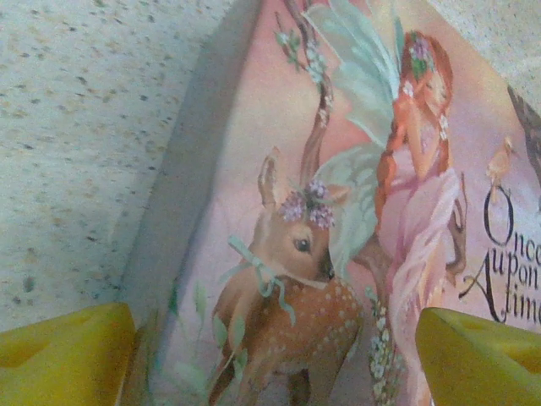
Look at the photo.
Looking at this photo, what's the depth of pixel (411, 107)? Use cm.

11.9 centimetres

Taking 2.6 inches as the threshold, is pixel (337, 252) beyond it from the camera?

yes

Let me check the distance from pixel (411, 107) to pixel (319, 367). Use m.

0.092 metres

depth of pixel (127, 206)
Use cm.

14.6 centimetres

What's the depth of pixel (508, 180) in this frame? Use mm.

156 millimetres

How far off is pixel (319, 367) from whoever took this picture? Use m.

0.088 metres

